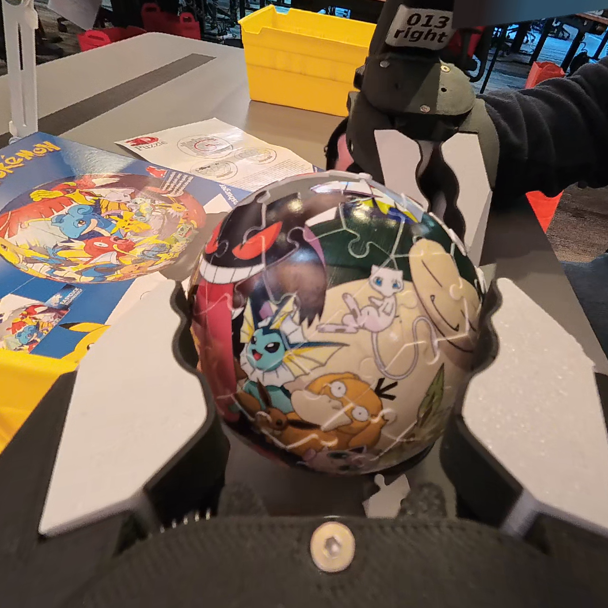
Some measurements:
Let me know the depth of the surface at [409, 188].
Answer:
Looks like 7.5 in.
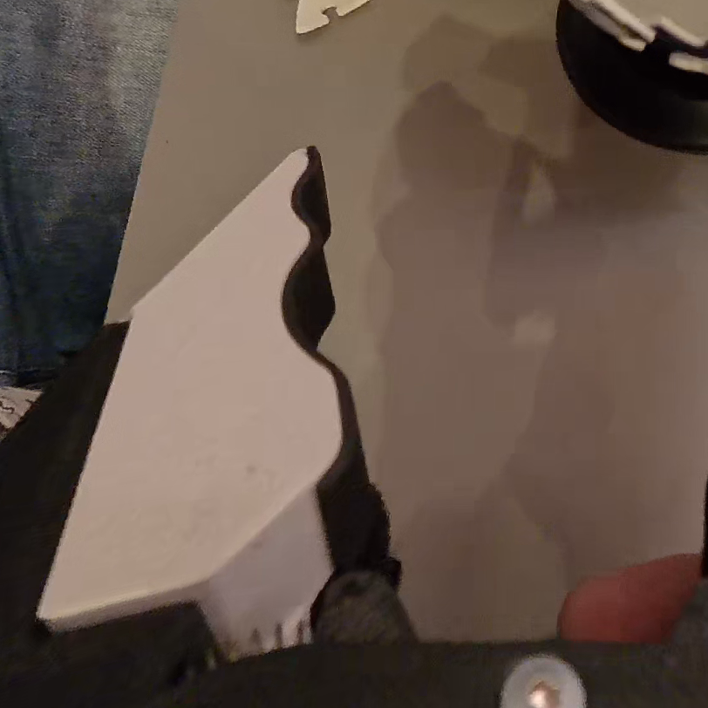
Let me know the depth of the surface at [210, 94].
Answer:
Looks like 9.2 in.
